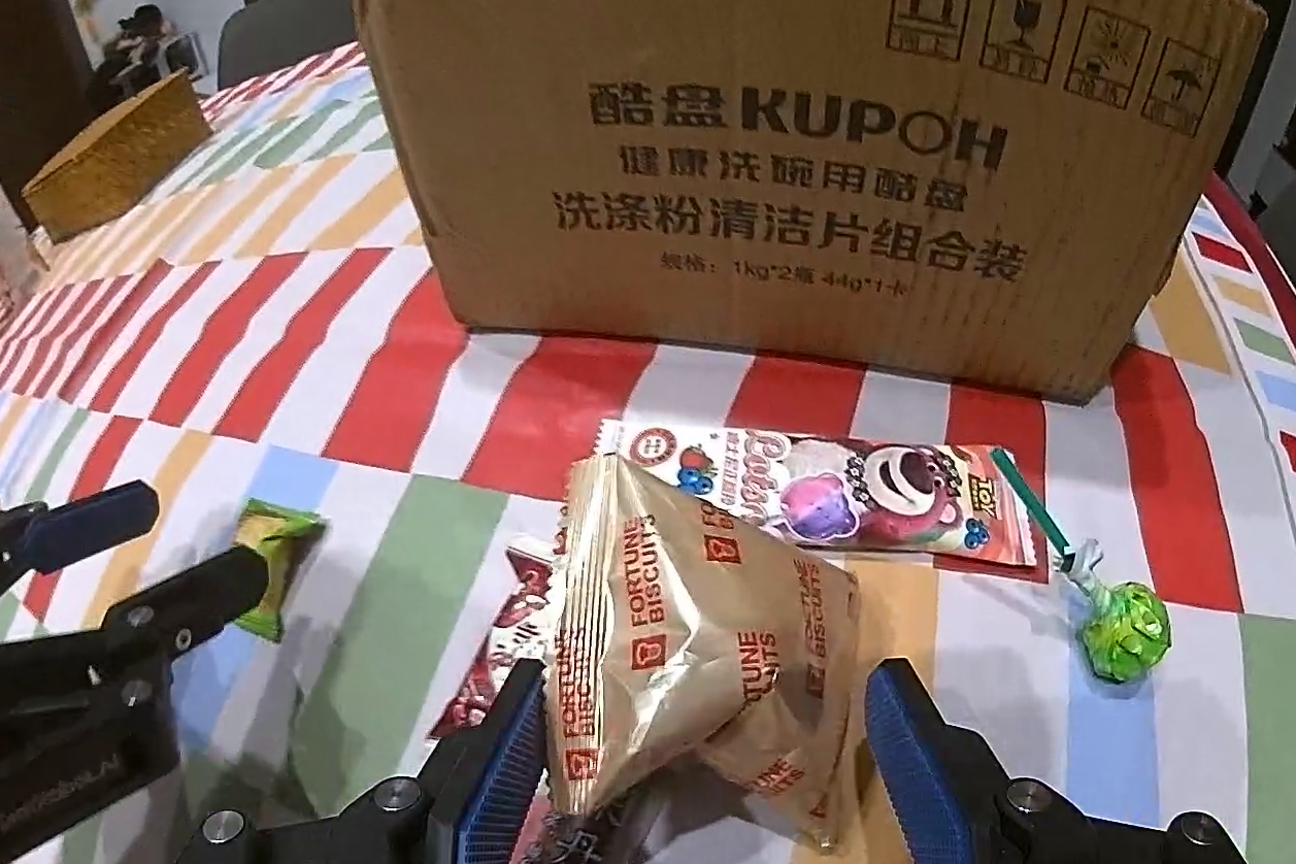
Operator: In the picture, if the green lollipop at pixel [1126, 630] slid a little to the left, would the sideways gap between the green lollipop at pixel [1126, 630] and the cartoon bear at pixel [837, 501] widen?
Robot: No.
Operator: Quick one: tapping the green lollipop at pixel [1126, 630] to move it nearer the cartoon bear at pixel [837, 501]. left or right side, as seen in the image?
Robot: Right.
